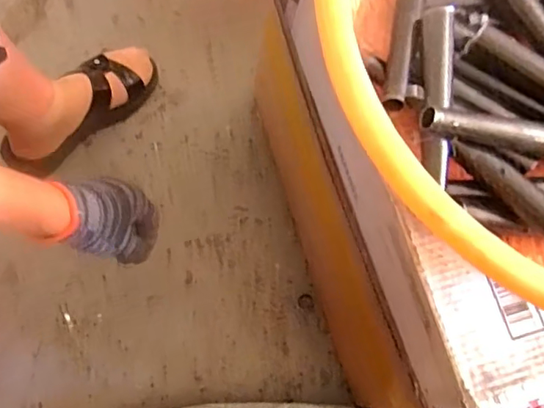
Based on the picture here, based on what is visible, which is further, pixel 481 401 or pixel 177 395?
pixel 177 395

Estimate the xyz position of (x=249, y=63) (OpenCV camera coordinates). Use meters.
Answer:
(-0.033, -0.199, 0.765)

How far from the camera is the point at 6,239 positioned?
2.099 ft

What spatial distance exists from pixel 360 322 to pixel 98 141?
423mm

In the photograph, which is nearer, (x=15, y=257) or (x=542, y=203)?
(x=542, y=203)

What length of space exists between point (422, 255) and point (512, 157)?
98 mm

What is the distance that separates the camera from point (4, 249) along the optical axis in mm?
638

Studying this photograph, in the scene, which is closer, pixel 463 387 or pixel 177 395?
pixel 463 387

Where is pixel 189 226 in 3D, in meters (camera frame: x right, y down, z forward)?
(-0.112, 0.031, 0.700)

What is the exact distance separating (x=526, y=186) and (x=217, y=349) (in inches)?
16.54

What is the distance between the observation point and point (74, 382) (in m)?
0.619

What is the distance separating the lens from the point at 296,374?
653 millimetres

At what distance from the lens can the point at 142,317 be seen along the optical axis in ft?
2.169

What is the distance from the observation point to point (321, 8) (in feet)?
1.020

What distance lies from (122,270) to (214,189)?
16.5cm

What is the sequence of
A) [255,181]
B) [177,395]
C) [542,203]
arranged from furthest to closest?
[255,181]
[177,395]
[542,203]

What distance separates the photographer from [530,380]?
0.390 m

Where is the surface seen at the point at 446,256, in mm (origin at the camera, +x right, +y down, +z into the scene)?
(132, 41, 413)

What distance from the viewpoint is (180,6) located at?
31.31 inches

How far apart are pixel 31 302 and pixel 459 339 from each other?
509 mm

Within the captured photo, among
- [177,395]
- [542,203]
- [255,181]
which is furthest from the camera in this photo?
[255,181]

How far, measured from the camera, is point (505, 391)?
38.6 centimetres

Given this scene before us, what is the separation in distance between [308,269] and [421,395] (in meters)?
0.267
